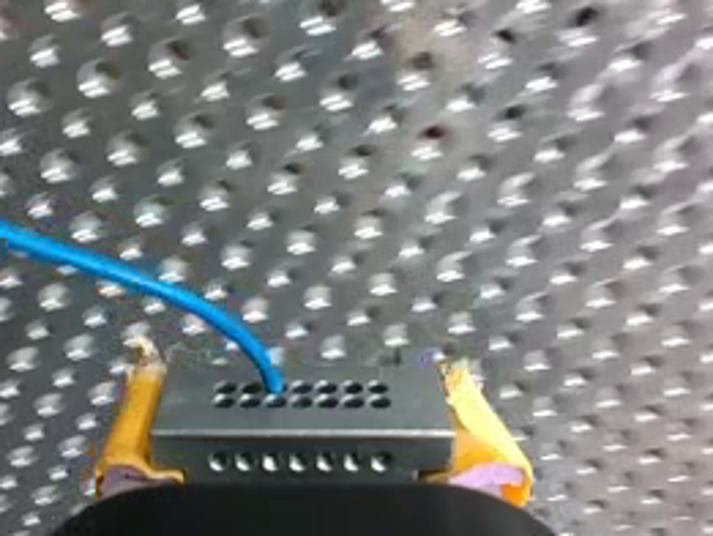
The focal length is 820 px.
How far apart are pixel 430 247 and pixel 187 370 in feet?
0.415

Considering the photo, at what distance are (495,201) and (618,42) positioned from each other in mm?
50

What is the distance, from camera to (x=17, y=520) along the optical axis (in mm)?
302

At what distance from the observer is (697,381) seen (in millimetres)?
268

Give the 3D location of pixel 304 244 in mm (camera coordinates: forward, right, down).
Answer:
(239, -15, -7)

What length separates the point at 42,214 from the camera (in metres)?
0.232

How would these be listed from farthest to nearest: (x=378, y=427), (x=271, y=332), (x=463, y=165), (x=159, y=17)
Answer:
(x=271, y=332) > (x=463, y=165) > (x=159, y=17) > (x=378, y=427)

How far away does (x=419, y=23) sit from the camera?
206mm

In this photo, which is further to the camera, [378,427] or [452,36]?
[452,36]

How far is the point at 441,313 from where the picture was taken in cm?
25.2

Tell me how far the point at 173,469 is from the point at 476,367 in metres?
0.165

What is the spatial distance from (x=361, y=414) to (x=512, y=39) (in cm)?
12.7

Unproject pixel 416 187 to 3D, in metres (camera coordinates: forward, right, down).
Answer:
(0.229, 0.016, -0.022)

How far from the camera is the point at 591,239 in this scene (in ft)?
0.786

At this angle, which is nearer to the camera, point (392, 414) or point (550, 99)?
point (392, 414)

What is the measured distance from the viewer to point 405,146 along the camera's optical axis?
0.731 feet

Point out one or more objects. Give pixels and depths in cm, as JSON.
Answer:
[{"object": "silver table", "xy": [588, 138], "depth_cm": 22.3}, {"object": "small dark grey connector block", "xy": [304, 438], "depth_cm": 11.1}]

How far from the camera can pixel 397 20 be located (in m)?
0.205
